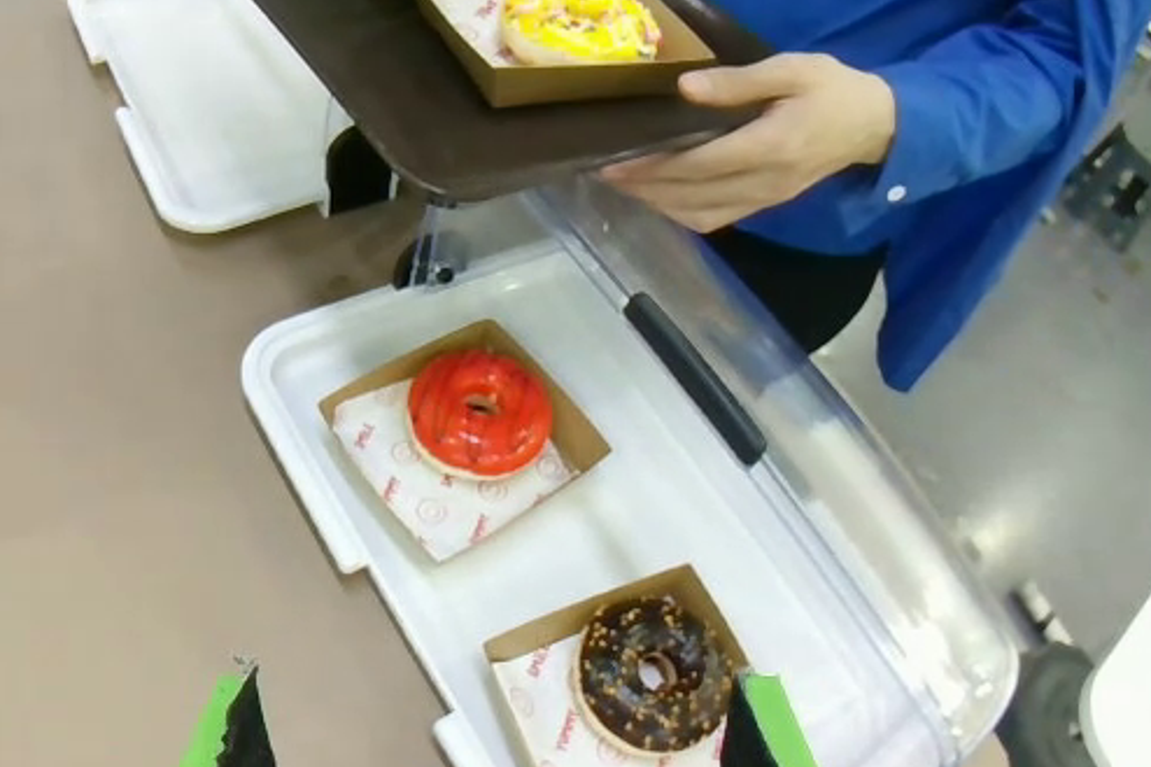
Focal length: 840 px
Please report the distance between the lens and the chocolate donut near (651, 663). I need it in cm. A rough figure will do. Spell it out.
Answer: forty-six centimetres
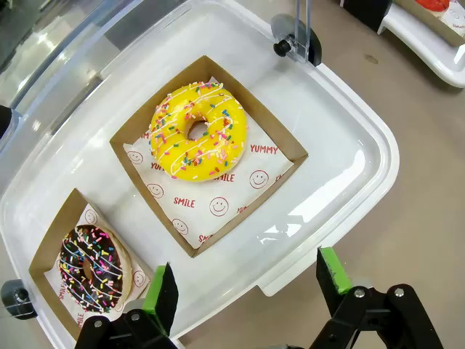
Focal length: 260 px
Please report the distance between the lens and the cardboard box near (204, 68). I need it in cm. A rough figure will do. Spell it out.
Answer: twenty-five centimetres
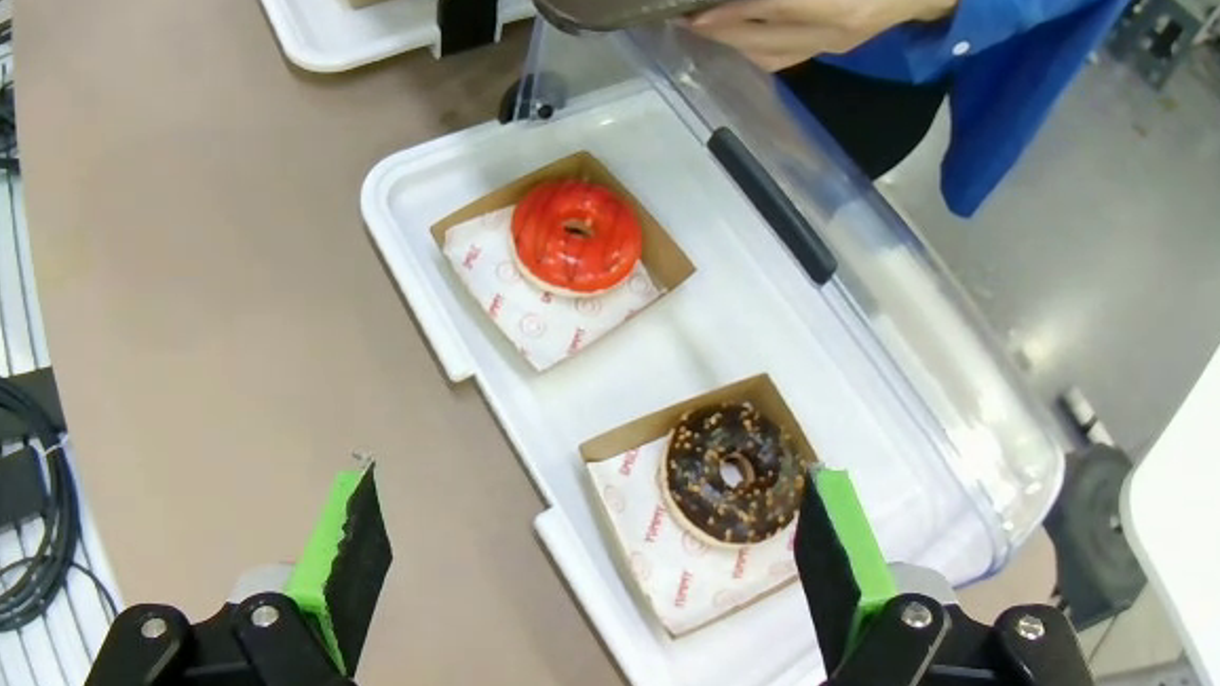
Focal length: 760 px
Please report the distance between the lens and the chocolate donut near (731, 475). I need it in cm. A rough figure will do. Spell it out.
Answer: forty-six centimetres
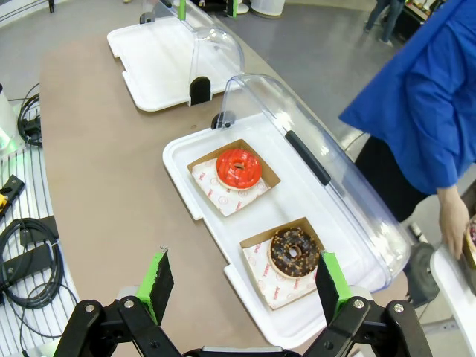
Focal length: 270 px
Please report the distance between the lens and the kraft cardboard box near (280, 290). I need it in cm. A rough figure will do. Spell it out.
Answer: forty-four centimetres
